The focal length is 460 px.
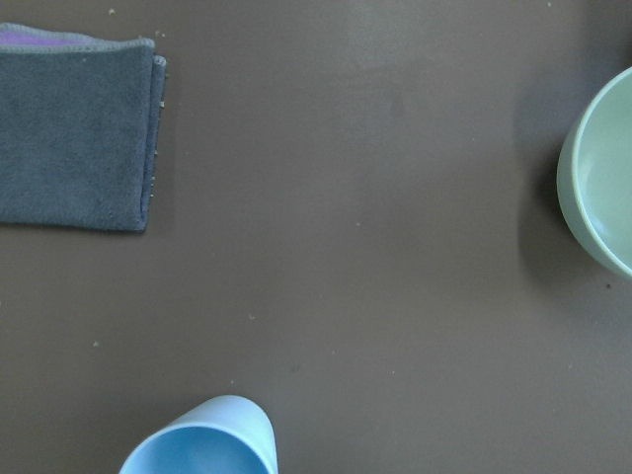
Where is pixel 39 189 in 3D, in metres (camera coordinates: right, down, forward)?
(-0.188, -0.031, 0.309)

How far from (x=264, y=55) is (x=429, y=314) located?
0.709ft

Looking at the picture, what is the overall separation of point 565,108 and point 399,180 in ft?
0.430

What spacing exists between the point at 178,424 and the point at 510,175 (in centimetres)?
26.4

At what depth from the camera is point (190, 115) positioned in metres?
0.320

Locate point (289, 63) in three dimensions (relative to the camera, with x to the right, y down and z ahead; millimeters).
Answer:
(-19, -122, 324)

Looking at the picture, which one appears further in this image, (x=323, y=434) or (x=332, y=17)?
(x=332, y=17)

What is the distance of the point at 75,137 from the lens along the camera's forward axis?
0.310 meters

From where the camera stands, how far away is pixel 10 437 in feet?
0.995

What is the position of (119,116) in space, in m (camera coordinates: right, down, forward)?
(-0.135, -0.082, 0.313)

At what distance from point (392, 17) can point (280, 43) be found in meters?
0.083

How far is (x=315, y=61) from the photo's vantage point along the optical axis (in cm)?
32.5

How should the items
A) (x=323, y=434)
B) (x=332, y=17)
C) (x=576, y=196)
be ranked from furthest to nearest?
1. (x=332, y=17)
2. (x=323, y=434)
3. (x=576, y=196)

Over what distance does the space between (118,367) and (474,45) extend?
1.101 ft

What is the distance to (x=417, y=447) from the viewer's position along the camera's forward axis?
308 millimetres

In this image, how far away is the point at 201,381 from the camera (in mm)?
308

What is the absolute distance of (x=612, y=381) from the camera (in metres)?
0.313

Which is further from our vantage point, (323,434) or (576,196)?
(323,434)

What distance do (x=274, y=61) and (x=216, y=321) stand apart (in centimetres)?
18.7

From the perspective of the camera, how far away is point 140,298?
0.311 m

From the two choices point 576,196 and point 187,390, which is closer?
point 576,196

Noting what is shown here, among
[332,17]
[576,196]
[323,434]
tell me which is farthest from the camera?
[332,17]

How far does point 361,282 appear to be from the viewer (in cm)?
31.5
